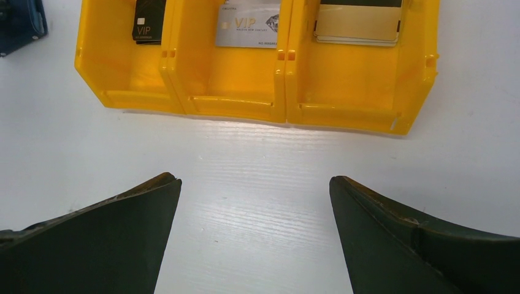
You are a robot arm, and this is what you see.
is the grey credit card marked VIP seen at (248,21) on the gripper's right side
no
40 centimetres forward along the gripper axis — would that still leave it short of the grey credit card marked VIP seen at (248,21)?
no
